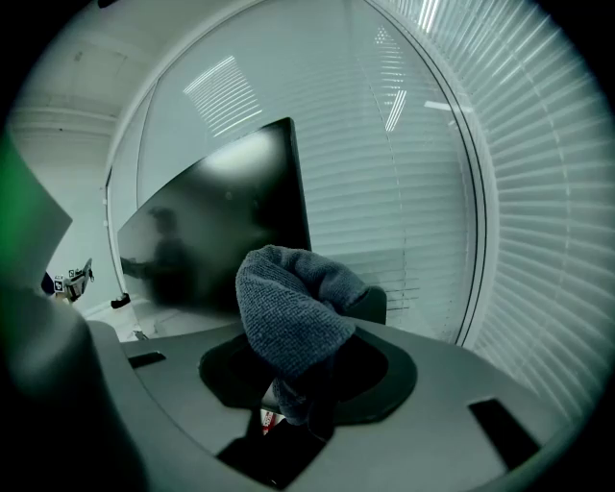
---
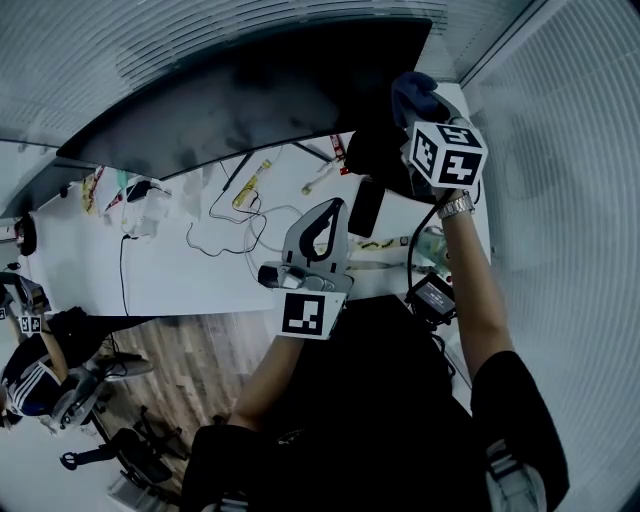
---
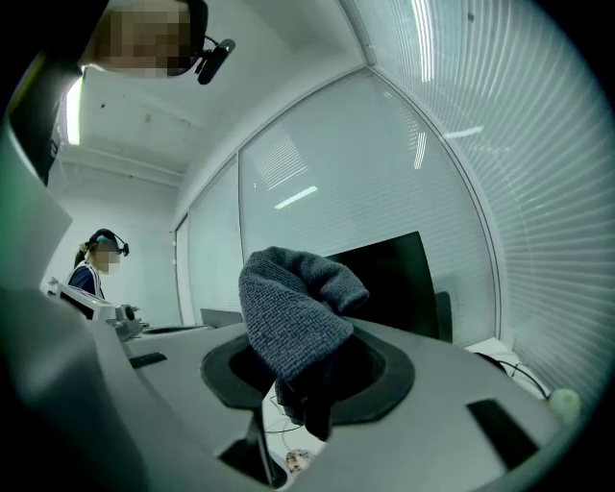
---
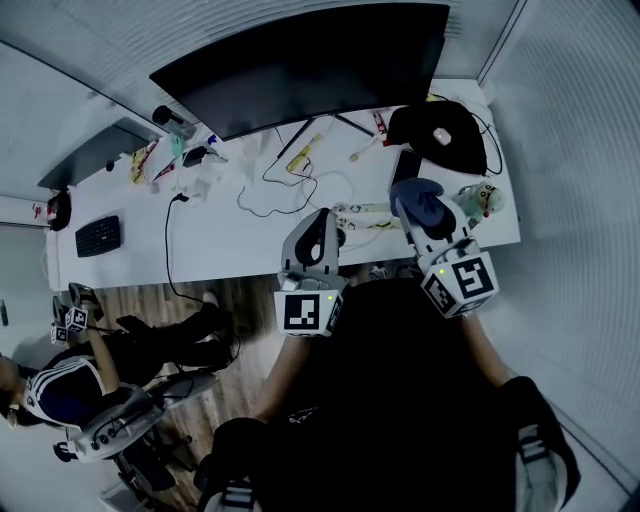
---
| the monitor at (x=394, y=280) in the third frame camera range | 0.36 m |
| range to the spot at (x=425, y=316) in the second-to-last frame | 0.31 m |
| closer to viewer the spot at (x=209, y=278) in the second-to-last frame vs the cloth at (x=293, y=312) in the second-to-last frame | the cloth at (x=293, y=312) in the second-to-last frame |
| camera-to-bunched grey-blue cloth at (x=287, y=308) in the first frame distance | 0.06 m |
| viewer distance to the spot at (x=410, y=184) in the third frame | 0.51 m |
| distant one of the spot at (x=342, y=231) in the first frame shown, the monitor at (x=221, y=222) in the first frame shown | the spot at (x=342, y=231) in the first frame shown |
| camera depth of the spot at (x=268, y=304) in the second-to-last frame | 0.06 m |
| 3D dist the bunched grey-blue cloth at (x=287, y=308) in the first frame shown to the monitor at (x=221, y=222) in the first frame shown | 0.11 m |
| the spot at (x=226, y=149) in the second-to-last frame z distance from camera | 1.33 m |
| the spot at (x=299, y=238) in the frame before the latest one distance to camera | 0.76 m |
